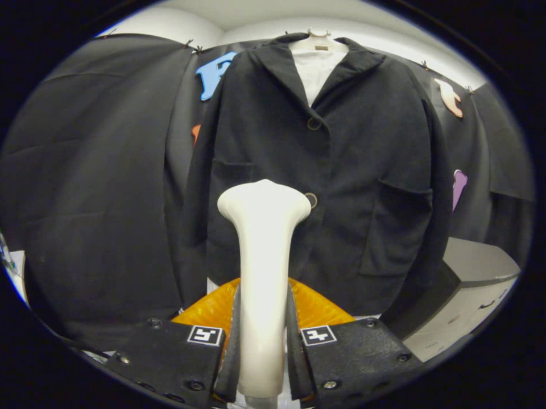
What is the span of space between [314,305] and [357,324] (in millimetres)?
37

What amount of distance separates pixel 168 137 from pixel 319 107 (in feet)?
2.416

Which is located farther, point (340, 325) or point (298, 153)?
point (298, 153)

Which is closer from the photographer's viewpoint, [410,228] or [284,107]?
[410,228]

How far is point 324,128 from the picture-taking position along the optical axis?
221 mm

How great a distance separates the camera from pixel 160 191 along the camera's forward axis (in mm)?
703

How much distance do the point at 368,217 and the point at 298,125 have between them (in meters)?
0.170

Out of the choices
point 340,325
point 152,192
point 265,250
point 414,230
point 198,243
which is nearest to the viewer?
point 340,325

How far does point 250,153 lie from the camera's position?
0.249 m

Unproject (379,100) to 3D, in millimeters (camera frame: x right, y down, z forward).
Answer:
(169, -187, 202)

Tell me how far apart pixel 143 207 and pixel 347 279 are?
77.8 centimetres

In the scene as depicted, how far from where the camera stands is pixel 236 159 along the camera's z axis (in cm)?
25.5

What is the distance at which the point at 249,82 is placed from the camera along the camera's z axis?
0.245 metres

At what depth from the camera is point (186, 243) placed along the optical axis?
0.965ft

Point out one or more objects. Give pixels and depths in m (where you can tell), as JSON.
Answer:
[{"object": "patch pocket", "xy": [397, 227], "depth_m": 0.203}, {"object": "jacket", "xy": [318, 187], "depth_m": 0.226}, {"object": "white hanger", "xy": [318, 41]}, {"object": "steamer", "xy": [263, 272], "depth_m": 0.118}, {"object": "grey box", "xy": [467, 295]}]

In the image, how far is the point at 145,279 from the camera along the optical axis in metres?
0.661

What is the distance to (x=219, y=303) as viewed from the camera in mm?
97

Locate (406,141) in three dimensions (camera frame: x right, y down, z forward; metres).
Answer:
(0.199, -0.107, 0.199)
